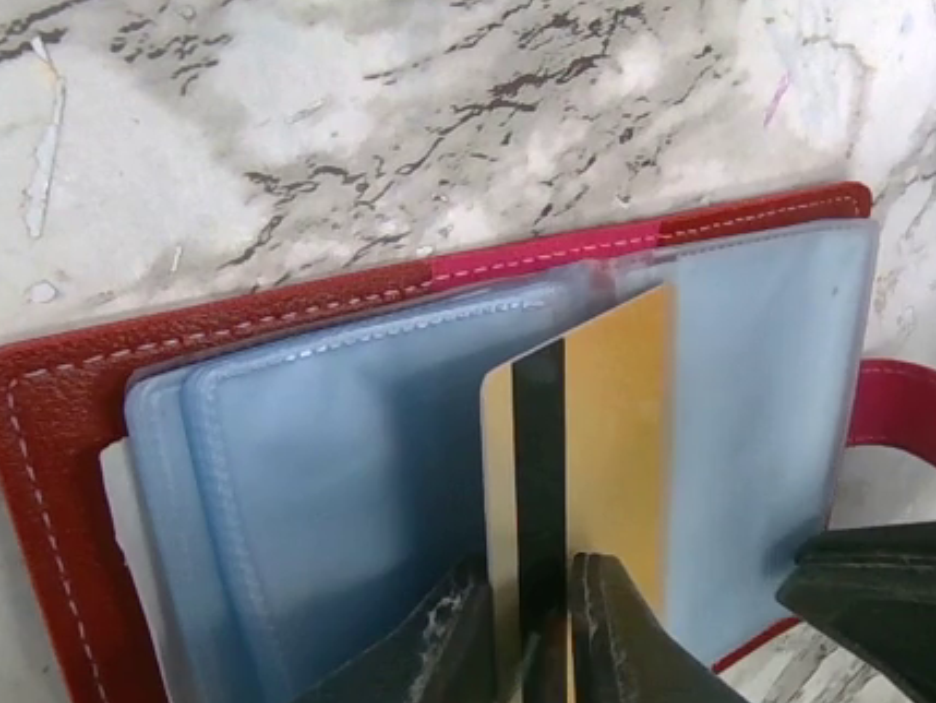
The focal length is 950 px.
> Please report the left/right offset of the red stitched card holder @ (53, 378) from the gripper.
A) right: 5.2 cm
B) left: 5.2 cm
B
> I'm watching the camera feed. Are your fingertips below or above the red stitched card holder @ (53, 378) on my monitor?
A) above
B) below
B
